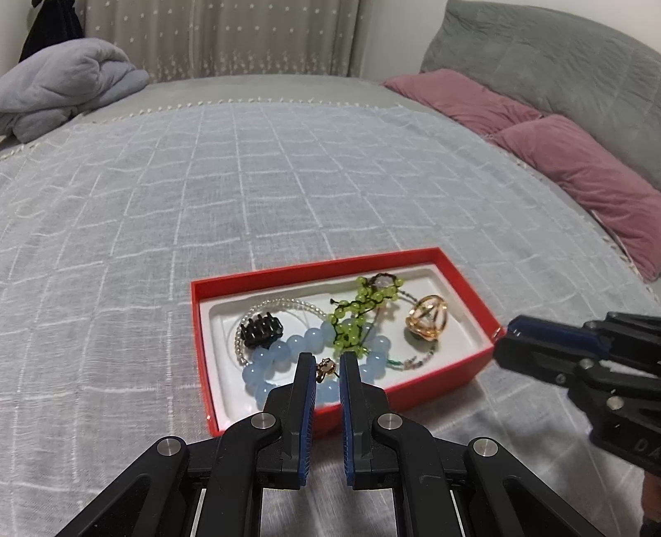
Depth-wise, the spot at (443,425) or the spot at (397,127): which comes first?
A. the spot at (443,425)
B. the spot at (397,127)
A. the spot at (443,425)
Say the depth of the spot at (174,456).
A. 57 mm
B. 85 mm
A. 57 mm
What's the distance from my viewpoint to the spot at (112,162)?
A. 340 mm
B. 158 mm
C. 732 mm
A. 340 mm
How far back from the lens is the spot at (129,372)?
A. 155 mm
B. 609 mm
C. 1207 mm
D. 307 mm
A. 155 mm
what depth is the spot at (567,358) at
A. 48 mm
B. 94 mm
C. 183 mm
B. 94 mm
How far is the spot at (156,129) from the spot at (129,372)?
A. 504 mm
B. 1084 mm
A. 504 mm
